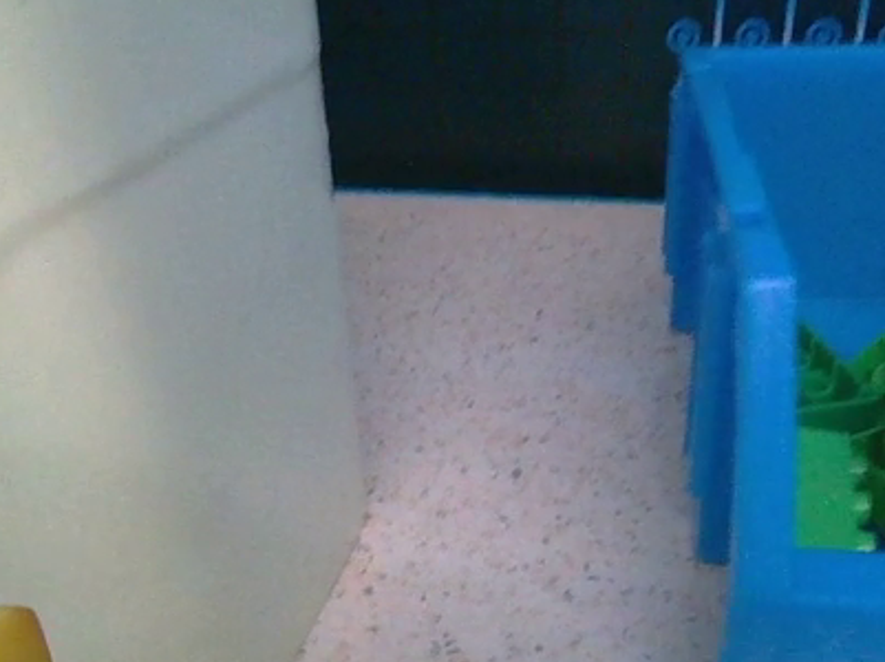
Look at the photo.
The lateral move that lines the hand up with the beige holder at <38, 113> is 67 mm left.
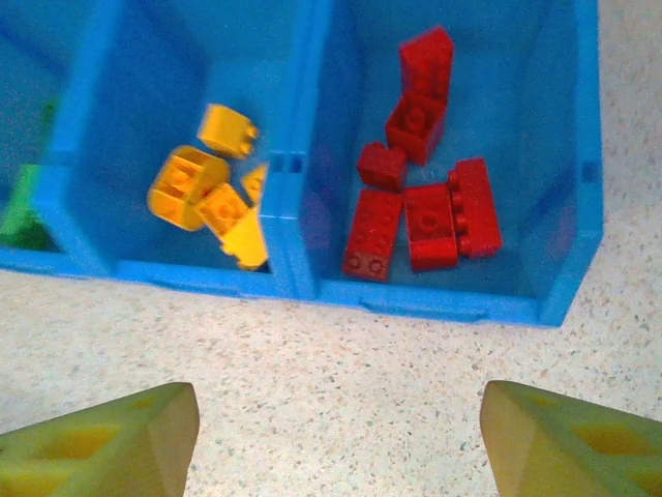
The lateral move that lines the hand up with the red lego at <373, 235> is 27 mm right.
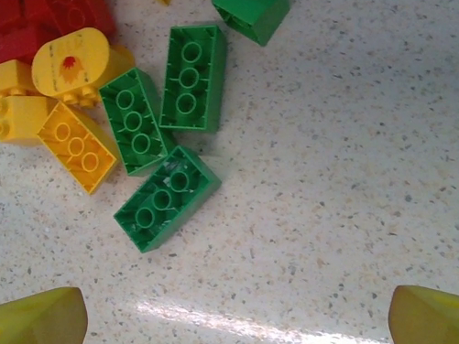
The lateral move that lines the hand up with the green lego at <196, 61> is 23 mm left.
